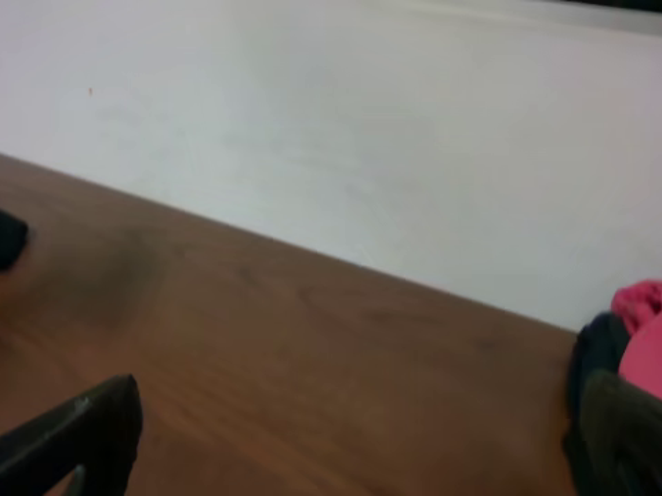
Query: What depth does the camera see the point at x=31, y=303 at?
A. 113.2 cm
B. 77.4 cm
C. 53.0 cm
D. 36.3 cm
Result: C
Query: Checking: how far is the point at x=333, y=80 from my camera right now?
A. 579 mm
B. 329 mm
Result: A
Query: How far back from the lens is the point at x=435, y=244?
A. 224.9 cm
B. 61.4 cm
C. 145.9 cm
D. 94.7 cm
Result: B
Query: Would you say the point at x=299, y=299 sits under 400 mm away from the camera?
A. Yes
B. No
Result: B
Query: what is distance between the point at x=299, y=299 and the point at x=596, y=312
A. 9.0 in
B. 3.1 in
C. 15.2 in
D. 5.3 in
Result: C
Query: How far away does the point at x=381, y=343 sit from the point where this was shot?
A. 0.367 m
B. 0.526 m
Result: B
